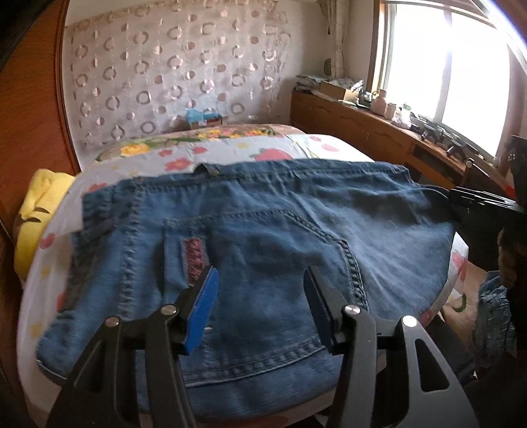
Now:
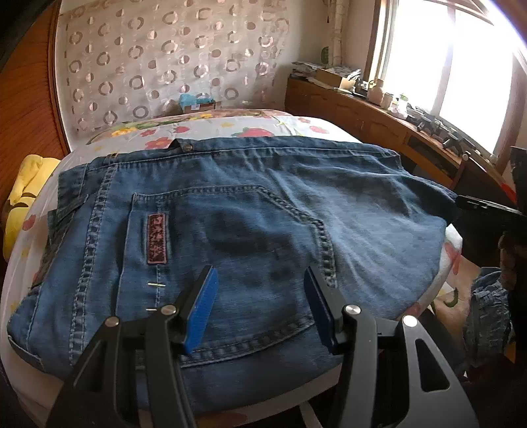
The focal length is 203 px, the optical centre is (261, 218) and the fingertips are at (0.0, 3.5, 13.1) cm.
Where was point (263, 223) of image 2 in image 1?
[295, 245]
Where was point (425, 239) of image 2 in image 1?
[435, 249]
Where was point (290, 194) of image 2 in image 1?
[313, 216]
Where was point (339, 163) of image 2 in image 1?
[354, 184]
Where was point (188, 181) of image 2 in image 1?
[219, 206]
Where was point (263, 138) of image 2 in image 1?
[284, 161]
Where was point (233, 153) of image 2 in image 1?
[257, 178]
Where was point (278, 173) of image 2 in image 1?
[300, 196]
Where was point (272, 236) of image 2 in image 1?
[305, 256]
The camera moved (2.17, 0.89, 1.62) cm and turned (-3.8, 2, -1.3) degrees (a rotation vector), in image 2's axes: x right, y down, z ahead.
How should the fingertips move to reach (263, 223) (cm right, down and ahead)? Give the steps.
Same point in image 1: (295, 245)
Lens distortion: small
Without the rotation = (295, 245) rotated by (3.8, -2, 1.3) degrees = (287, 232)
Disparity in x = 287 - 263 = 24 px
Pixels from centre = 287 - 261 = 26 px
Depth = (focal length * move right - pixels from centre * move ahead) / disparity = (203 * 2.17 - 26 * 1.62) / 24 = (440.51 - 42.12) / 24 = 398.39 / 24 = 16.6 cm
Right of the camera = (x - centre x) * depth / focal length = (263 - 261) * 16.6 / 203 = 0.2 cm
Down from the camera = (y - centre y) * depth / focal length = (223 - 218) * 16.6 / 203 = 0.4 cm
From the fingertips = (right, down, depth) - fingertips = (0.2, 0.4, 16.6) - (0.0, 3.5, 13.1) = (0.2, -3.1, 3.5) cm
Would the fingertips close on that exact spot? no
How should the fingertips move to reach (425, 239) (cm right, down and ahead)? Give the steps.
Same point in image 1: (435, 249)
Lens distortion: too large to triangulate
Depth by eye ~ 15.1 cm
Right of the camera ~ 16.2 cm
Down from the camera ~ 2.0 cm
From the fingertips = (right, down, depth) - fingertips = (16.2, 2.0, 15.1) - (0.0, 3.5, 13.1) = (16.2, -1.5, 2.0) cm
Would the fingertips close on that exact spot? no
